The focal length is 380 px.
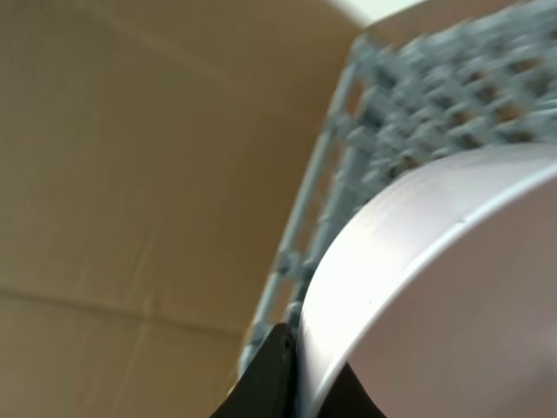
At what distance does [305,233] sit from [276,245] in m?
0.181

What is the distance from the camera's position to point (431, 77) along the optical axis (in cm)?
44.2

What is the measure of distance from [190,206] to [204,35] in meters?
0.256

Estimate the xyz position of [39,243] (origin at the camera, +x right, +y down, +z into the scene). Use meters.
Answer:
(-0.316, 0.045, 0.523)

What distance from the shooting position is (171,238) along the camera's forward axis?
1.950ft

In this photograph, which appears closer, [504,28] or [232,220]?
[504,28]

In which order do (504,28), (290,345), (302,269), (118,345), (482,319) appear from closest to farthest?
1. (290,345)
2. (482,319)
3. (504,28)
4. (302,269)
5. (118,345)

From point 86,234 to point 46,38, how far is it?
0.844ft

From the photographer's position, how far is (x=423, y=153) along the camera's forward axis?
0.440m

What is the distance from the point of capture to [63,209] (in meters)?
0.529

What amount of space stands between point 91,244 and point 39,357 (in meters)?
0.168

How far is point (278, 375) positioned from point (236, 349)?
636 mm

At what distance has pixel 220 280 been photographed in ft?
2.087

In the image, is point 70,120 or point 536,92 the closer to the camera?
point 536,92

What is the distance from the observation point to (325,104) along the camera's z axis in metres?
0.673

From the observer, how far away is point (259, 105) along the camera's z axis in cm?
62.3

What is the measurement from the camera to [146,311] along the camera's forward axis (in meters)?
0.594

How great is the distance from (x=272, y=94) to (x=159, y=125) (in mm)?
187

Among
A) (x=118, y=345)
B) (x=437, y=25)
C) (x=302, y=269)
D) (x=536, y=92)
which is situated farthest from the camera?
(x=118, y=345)

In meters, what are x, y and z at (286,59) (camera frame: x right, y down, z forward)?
(0.014, -0.247, 0.632)

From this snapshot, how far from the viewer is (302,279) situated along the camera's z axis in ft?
1.604

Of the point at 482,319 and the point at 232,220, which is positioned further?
the point at 232,220

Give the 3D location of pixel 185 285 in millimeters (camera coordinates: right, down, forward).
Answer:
(-146, 121, 613)
